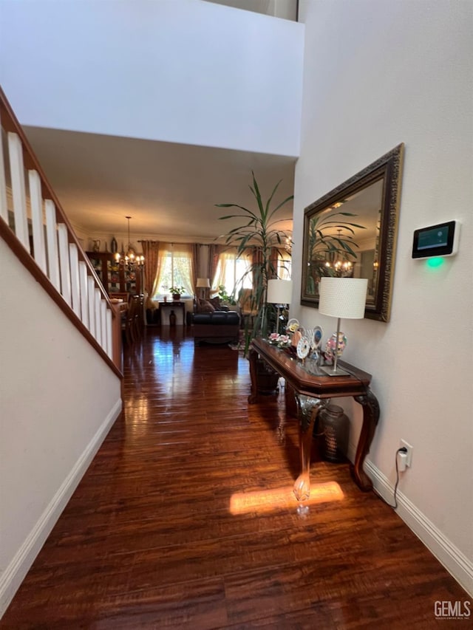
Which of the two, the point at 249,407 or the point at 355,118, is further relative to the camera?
the point at 249,407

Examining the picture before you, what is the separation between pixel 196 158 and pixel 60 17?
4.89 feet

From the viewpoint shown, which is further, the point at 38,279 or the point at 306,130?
the point at 306,130

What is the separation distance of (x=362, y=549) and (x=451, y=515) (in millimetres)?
442

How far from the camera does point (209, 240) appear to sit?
7.62 metres

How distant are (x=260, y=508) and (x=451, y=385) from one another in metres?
1.20

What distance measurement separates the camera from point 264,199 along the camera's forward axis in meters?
4.10

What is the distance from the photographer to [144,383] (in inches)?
127

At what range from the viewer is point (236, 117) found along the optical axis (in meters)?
2.51

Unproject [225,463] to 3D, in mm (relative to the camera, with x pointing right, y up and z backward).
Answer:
(-77, -1067, -1841)

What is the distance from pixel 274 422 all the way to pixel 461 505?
4.76 ft

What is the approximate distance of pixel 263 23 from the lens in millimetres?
2455

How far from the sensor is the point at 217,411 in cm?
259

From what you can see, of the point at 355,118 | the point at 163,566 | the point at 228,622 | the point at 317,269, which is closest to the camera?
the point at 228,622

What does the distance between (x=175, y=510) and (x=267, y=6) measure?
20.5 ft

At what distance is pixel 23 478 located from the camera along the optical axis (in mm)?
1130

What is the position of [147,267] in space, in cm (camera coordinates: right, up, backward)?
(-255, 136, -734)

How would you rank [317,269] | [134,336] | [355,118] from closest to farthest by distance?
[355,118], [317,269], [134,336]

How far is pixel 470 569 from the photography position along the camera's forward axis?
1.08m

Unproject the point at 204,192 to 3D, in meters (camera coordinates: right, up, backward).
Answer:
(-0.48, 1.83, -3.82)

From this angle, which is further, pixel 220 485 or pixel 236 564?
pixel 220 485

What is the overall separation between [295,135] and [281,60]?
709 millimetres

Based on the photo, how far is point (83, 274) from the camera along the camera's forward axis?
6.30 ft
